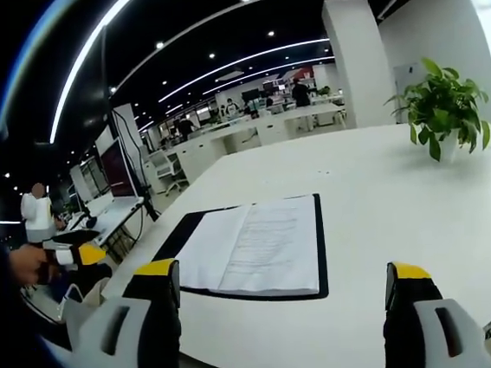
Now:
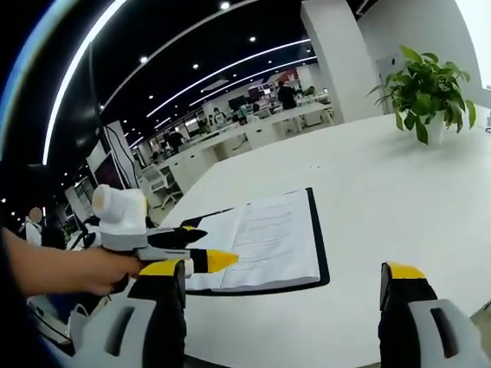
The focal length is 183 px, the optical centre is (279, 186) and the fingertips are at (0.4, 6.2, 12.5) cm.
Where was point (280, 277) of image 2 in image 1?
[279, 285]
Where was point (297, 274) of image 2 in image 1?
[296, 284]
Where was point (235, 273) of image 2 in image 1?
[234, 275]
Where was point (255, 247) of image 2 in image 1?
[257, 251]
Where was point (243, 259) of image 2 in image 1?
[244, 262]
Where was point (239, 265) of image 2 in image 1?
[239, 268]
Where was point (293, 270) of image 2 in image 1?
[293, 280]
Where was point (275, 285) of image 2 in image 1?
[274, 293]
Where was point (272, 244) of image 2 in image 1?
[274, 250]
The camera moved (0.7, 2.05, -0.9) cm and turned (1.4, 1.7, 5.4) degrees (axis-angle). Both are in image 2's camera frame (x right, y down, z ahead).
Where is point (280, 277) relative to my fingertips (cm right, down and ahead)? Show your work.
Same point in image 1: (279, 285)
Lens distortion: too large to triangulate
Depth ≈ 28.1 cm
Right of the camera ≈ 0.3 cm
Down from the camera ≈ 15.2 cm
Offset = (right, down, depth) − fingertips = (0.3, 15.2, 28.1) − (0.4, 6.2, 12.5) = (-0.1, 9.0, 15.6) cm
Between the fingers? no
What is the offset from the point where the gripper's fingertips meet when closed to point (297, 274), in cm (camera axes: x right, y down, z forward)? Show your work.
Same point in image 1: (296, 284)
Lens distortion: too large to triangulate
Depth ≈ 27.6 cm
Right of the camera ≈ 3.0 cm
Down from the camera ≈ 14.4 cm
Offset = (right, down, depth) − fingertips = (3.0, 14.4, 27.6) − (0.4, 6.2, 12.5) = (2.6, 8.2, 15.1) cm
Between the fingers? no
